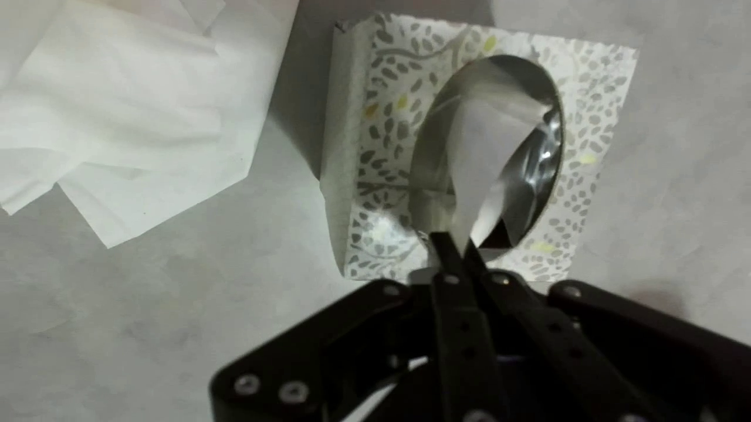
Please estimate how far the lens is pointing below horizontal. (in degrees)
65°
